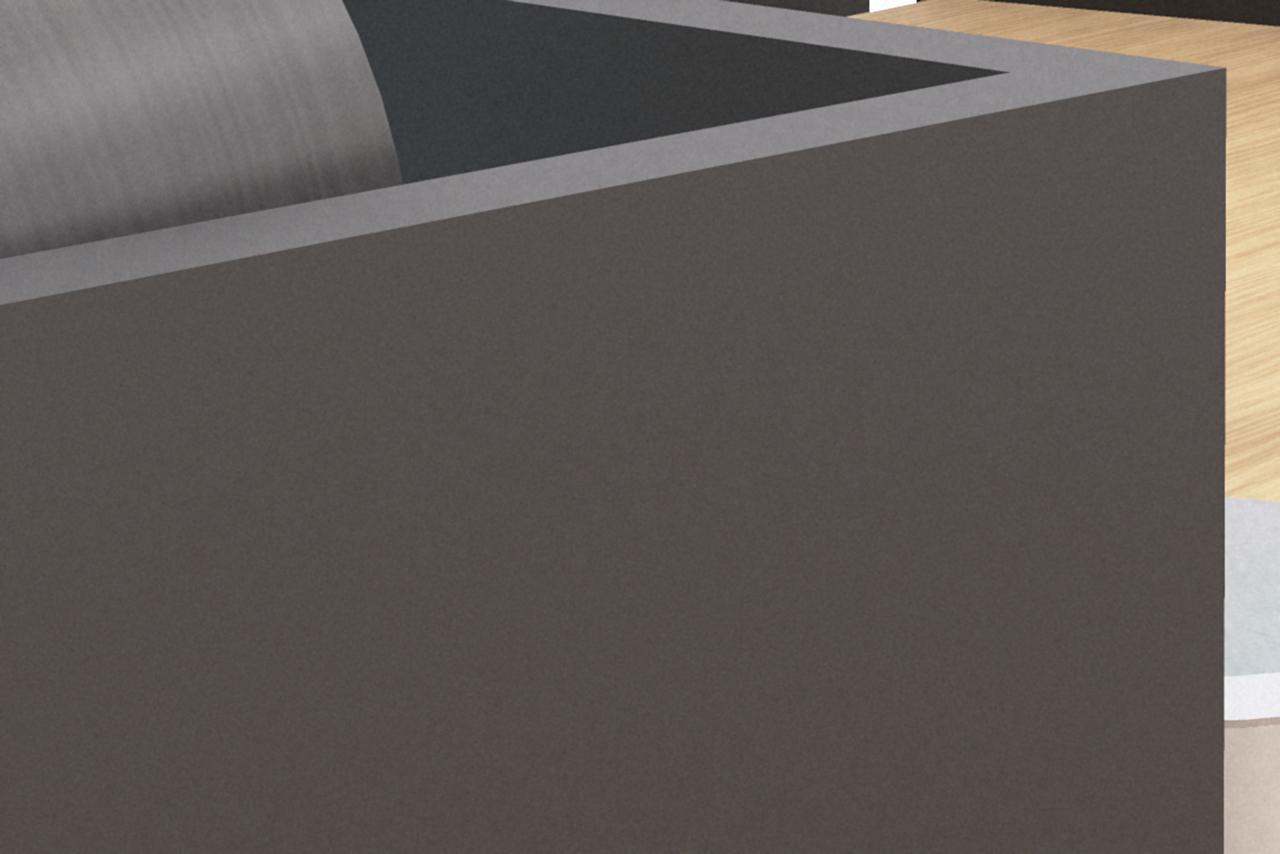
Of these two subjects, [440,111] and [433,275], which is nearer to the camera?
[433,275]

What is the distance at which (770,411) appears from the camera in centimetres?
29.0

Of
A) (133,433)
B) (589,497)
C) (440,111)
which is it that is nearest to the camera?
(133,433)

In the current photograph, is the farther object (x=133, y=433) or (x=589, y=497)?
(x=589, y=497)

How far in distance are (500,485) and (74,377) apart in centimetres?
4.0

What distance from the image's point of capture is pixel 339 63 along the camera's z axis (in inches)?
11.91

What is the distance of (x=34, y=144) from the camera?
0.286 m

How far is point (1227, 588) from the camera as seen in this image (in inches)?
17.40

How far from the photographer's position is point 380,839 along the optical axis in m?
0.273

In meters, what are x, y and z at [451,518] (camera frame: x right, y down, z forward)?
(-0.015, 0.007, 0.271)

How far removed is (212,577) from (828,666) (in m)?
0.065

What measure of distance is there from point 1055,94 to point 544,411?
0.062 meters

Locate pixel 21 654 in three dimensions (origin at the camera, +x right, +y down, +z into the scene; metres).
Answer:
(-0.045, 0.016, 0.249)

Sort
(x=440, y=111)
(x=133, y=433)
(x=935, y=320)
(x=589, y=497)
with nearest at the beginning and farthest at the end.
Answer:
(x=133, y=433), (x=589, y=497), (x=935, y=320), (x=440, y=111)

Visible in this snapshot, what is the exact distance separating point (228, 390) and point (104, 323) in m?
0.012

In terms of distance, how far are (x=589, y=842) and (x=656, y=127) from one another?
0.102 metres

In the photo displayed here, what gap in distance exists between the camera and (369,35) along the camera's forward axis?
0.403 m

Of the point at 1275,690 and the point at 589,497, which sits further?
the point at 1275,690

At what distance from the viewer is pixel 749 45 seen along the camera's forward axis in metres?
0.349

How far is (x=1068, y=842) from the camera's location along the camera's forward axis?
32.4cm

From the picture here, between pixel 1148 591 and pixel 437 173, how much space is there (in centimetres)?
11.1

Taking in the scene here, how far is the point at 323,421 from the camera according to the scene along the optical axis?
26.2 centimetres

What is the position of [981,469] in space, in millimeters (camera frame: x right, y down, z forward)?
(30, 4, 308)
